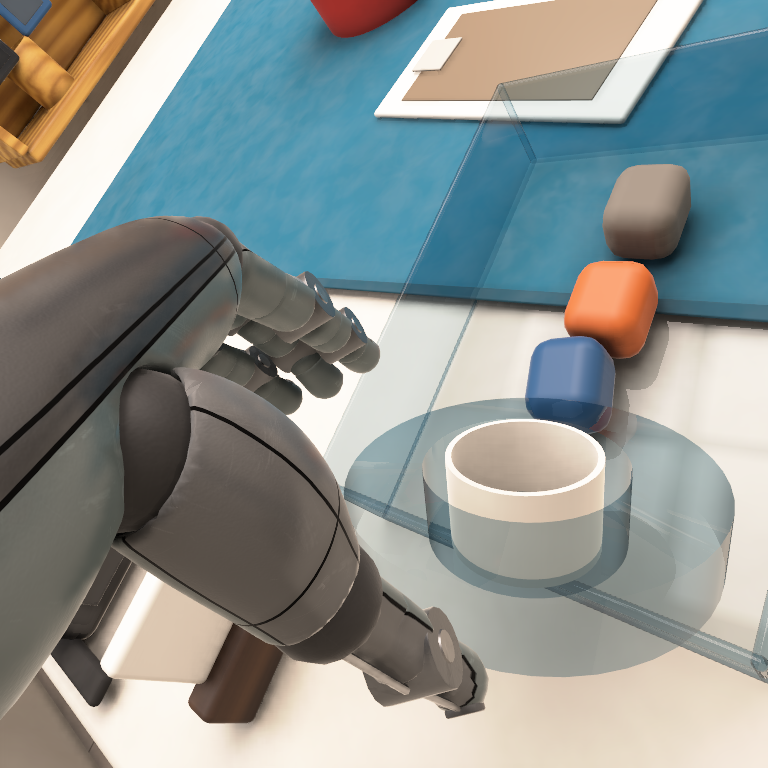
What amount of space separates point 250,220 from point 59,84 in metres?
1.219

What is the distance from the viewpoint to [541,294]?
0.446 metres

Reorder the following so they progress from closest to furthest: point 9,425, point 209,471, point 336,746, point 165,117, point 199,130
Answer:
point 9,425, point 209,471, point 336,746, point 199,130, point 165,117

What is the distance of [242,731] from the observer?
42.7cm

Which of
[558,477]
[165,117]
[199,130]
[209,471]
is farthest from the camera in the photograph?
[165,117]

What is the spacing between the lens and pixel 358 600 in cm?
11.2

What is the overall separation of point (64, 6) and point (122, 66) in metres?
0.258

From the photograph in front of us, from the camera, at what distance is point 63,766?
141.7 centimetres

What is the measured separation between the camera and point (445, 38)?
0.690m

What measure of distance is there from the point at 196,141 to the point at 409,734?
1.010 meters

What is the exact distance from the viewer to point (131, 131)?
129.9cm

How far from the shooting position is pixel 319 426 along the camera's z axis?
20.87 inches

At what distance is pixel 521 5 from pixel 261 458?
722 millimetres

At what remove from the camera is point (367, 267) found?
0.586 meters

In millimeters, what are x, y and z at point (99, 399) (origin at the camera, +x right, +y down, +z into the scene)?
(-39, 2, 76)

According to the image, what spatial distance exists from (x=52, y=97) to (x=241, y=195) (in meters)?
1.150

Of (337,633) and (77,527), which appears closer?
(77,527)

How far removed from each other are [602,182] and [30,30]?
1.741 meters

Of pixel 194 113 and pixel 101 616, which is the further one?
pixel 194 113

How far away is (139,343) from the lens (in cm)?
8.8

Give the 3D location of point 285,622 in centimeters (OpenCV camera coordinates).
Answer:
(-1.8, 4.4, 10.3)

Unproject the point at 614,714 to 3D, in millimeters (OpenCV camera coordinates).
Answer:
(127, 182, 306)

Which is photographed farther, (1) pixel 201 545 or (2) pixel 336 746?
(2) pixel 336 746
